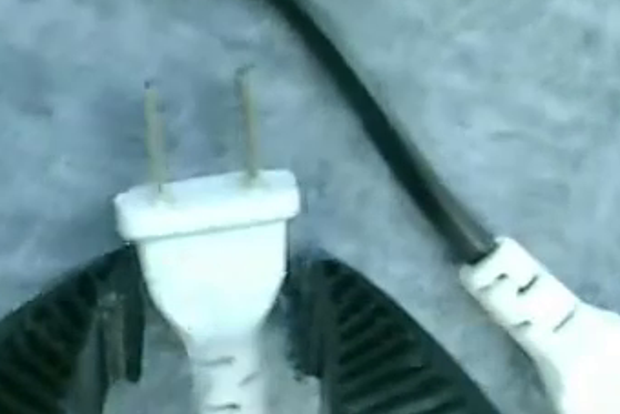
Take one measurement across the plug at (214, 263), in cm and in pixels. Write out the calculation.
Real span: about 1.8 cm
Edges: (148, 291), (286, 234)
Apparent span = sqrt((286 - 148)^2 + (291 - 234)^2) = 149 px
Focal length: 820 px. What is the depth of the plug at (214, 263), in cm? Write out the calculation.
Depth = focal length * real span / apparent span = 820 * 1.8 / 149 = 9.9 cm
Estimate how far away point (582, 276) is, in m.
0.111
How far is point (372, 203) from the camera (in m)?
0.108
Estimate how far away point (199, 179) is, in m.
0.106
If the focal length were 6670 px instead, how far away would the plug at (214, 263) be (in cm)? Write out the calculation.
Depth = focal length * real span / apparent span = 6670 * 1.8 / 149 = 80.6 cm
